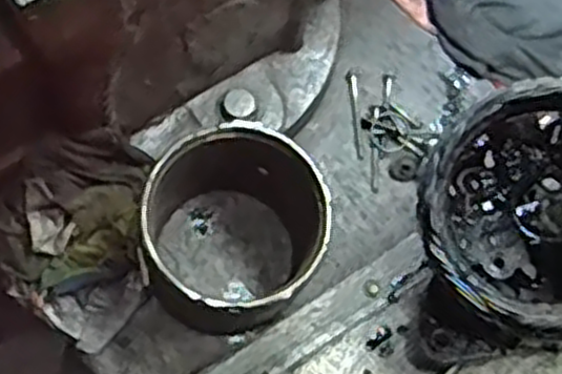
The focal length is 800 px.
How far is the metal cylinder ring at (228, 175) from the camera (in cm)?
51.6
